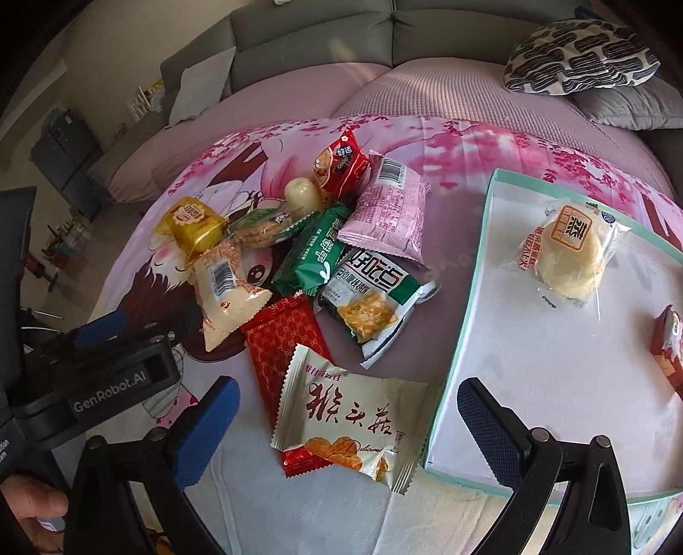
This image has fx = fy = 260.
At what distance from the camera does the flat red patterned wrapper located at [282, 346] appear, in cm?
Close to 17.5 cm.
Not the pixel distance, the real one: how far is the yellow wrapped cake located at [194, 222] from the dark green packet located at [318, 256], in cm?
It comes to 15.4 cm.
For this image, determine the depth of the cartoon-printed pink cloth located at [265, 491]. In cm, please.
13.6 cm.
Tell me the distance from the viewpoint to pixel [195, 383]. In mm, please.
I'd say 186 mm.
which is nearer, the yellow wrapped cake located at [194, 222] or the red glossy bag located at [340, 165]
The nearer one is the red glossy bag.
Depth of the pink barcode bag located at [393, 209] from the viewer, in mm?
167 mm.
